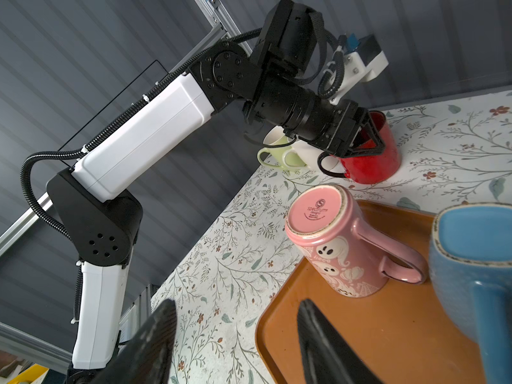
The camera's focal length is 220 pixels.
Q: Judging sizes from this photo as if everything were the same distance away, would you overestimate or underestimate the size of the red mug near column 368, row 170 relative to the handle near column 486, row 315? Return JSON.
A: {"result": "underestimate"}
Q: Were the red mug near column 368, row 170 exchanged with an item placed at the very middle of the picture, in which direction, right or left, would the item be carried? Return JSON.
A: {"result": "right"}
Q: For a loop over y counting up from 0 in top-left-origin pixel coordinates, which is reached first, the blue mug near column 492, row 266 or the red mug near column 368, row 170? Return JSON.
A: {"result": "the red mug"}
